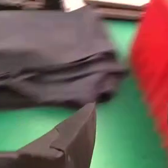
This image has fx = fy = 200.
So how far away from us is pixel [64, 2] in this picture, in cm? 49.1 cm
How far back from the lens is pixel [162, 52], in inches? 11.9 in
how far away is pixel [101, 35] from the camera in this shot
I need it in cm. 43.8 cm
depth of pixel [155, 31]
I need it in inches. 12.4 in
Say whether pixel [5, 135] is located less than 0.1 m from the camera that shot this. No
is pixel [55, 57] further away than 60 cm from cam No
